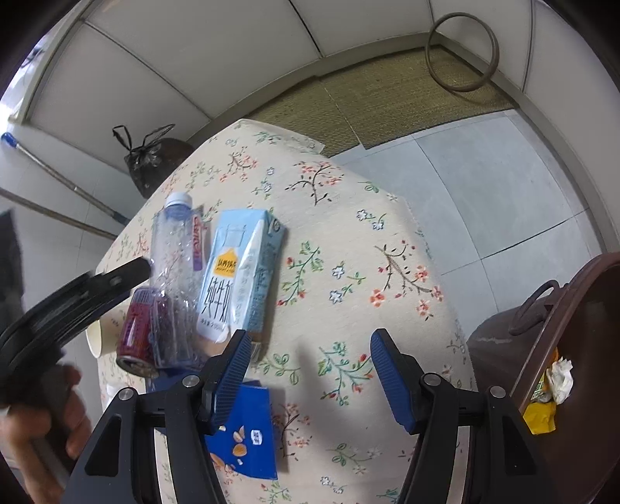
deeper of the spot at pixel x=146, y=122 and the spot at pixel x=162, y=187	the spot at pixel x=146, y=122
the spot at pixel x=288, y=454 depth value	0.155 m
the spot at pixel x=310, y=145 depth estimate	0.325 m
closest between the spot at pixel x=133, y=363 and the spot at pixel x=193, y=142	the spot at pixel x=133, y=363
the spot at pixel x=150, y=228 depth	0.293 m
the spot at pixel x=133, y=363 / the spot at pixel x=310, y=145 distance	0.360 m
line length the spot at pixel x=288, y=454 to the spot at pixel x=193, y=142	0.870 m
